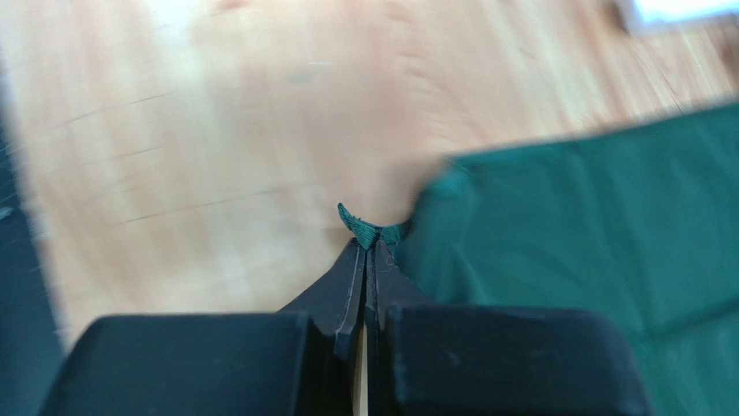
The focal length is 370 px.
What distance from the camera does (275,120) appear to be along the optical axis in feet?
0.535

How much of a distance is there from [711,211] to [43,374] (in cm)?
36.7

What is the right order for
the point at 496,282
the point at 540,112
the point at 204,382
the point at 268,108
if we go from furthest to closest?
the point at 540,112 > the point at 496,282 > the point at 268,108 > the point at 204,382

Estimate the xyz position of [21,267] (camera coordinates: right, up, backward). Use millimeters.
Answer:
(-116, -20, -125)

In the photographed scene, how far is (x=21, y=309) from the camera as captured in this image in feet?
0.401

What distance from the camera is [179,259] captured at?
0.459ft

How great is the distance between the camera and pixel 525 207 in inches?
7.86

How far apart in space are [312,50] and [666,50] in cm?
26.9

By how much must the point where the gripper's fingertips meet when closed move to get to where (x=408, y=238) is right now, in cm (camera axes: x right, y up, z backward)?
(2.1, 0.2, -2.3)

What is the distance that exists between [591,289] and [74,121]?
0.255 metres

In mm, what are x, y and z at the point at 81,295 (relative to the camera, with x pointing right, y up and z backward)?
(-98, -31, -128)

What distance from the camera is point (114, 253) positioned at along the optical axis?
134 millimetres

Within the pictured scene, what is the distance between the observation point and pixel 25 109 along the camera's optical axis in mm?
134

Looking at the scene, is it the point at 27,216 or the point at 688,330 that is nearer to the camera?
the point at 27,216

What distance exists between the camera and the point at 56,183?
5.20 inches

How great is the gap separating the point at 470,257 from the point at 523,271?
33 millimetres

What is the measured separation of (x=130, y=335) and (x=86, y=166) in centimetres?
13.4

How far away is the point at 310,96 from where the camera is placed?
0.171 meters

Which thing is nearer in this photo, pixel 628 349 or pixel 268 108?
pixel 628 349

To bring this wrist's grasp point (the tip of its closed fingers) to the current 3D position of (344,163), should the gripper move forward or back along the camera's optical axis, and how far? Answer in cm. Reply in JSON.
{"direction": "forward", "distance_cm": 2.0}

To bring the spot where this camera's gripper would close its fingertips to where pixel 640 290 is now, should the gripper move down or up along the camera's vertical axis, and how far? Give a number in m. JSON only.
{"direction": "down", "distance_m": 0.032}

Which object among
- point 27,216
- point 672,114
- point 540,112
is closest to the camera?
point 27,216

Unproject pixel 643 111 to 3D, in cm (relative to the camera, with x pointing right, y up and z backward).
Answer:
(18.9, 6.4, -24.9)

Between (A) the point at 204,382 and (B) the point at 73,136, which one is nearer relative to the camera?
(A) the point at 204,382

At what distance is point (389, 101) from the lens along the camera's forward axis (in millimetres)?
184

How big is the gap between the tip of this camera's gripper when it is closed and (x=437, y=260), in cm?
4.5

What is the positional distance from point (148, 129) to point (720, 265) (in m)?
0.339
